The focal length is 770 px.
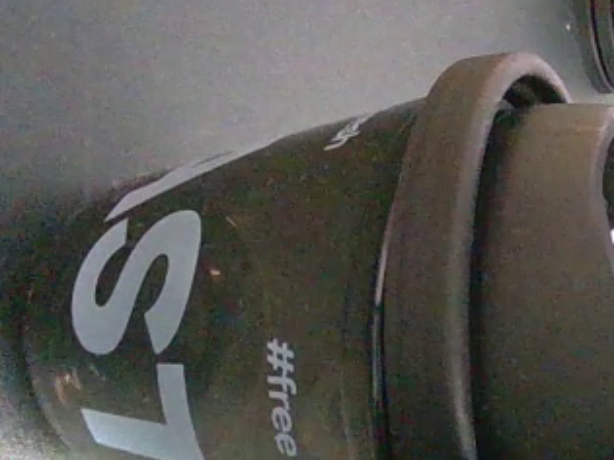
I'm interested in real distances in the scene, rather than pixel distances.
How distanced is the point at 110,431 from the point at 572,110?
9.2 cm

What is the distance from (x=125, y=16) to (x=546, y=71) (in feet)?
0.34

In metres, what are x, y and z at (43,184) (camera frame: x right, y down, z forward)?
(-0.051, -0.009, 0.163)

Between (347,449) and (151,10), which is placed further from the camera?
(151,10)

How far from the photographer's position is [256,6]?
21.6 centimetres

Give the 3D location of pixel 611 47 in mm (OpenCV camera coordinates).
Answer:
(175, -106, 430)

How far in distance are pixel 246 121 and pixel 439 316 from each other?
13.4 cm

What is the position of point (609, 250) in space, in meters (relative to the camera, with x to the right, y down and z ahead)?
(0.036, 0.002, 0.088)

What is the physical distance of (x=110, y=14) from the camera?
0.18 meters

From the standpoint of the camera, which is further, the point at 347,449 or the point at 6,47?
the point at 6,47

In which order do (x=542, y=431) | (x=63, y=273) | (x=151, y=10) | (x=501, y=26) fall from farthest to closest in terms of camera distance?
(x=501, y=26) > (x=151, y=10) > (x=63, y=273) > (x=542, y=431)

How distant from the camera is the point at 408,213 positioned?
3.60 inches

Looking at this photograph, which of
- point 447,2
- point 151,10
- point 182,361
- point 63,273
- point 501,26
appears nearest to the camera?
point 182,361

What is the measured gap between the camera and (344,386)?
95 mm

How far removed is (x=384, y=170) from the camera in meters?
0.10

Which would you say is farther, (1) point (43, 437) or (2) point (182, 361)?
(1) point (43, 437)

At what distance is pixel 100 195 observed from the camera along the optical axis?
17.1cm

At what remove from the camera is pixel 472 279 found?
0.09 metres

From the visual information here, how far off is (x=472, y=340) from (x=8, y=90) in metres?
0.11

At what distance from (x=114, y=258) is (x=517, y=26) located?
11.10 inches

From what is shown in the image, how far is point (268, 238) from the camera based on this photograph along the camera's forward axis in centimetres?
10.9

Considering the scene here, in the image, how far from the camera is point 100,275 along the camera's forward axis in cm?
13.5
